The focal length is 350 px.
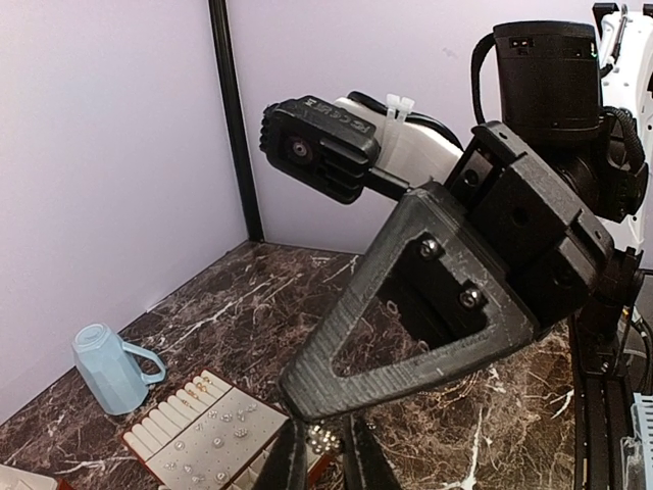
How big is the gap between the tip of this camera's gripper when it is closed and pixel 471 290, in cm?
6.1

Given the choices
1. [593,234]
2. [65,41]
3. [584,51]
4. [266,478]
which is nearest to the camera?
[266,478]

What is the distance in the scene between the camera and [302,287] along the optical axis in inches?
25.03

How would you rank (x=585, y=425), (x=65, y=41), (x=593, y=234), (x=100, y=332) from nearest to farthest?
(x=593, y=234) < (x=585, y=425) < (x=100, y=332) < (x=65, y=41)

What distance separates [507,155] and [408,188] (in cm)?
5.2

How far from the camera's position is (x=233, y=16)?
2.276 feet

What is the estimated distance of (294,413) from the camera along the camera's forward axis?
8.9 centimetres

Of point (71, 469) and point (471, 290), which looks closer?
point (471, 290)

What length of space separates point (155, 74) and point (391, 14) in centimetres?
47.4

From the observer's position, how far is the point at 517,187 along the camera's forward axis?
93mm

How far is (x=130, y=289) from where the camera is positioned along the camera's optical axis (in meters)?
0.612

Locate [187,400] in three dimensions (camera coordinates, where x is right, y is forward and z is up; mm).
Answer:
(-161, 383, -189)

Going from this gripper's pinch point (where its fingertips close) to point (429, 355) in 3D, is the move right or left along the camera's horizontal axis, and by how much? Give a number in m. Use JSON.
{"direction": "right", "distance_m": 0.029}

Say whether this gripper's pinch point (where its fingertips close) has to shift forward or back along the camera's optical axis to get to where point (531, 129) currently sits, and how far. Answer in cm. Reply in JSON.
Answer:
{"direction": "forward", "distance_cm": 4.9}

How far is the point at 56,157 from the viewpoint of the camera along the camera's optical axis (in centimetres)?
45.1

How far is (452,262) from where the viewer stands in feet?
0.346

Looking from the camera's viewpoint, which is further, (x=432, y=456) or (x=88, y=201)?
(x=88, y=201)

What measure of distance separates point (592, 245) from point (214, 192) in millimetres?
795

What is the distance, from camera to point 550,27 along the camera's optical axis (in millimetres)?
111

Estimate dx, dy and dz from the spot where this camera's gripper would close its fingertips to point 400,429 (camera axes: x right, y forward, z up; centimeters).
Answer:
(8.8, 24.8, -14.6)

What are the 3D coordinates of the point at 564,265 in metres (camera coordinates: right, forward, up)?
(0.072, 0.084, -0.006)

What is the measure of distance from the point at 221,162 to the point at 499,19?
670mm

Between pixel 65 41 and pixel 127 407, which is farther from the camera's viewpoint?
pixel 65 41

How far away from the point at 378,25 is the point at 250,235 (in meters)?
0.605

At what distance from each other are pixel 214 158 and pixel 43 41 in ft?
1.549

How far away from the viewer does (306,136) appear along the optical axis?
0.468ft

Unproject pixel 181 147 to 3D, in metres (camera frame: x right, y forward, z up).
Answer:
(-0.292, 0.689, 0.211)
